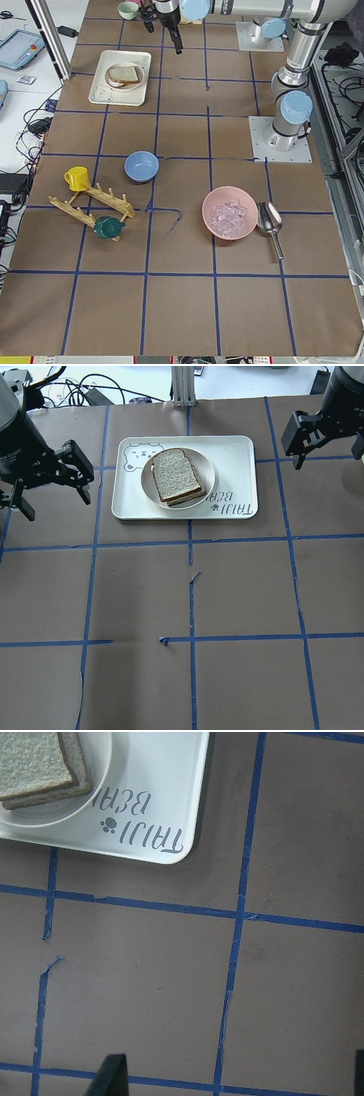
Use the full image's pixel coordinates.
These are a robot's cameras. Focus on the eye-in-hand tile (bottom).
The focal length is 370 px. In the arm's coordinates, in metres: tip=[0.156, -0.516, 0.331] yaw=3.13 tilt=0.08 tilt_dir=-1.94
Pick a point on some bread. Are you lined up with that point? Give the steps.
Bread: at (15, 760)
Where the gripper would land: (214, 960)
Error right in the image ≈ -0.220 m
Error up in the image ≈ 0.239 m
Image right, in the arm's axes = (cos(yaw), sin(yaw)) = (cos(3.13), sin(3.13)) = (-1.000, 0.012)
Image up, in the arm's axes = (-sin(yaw), cos(yaw)) = (-0.012, -1.000)
Move = error right × image right + error up × image up = -0.220 × (-1.000, 0.012) + 0.239 × (-0.012, -1.000) = (0.217, -0.242) m
Target = tip + move = (0.156, -0.516) + (0.217, -0.242) = (0.373, -0.758) m
Length of the move = √(0.217² + (-0.242)²) = 0.325 m
Lined up (within 0.02 m)? 0.325 ≥ 0.02, so no
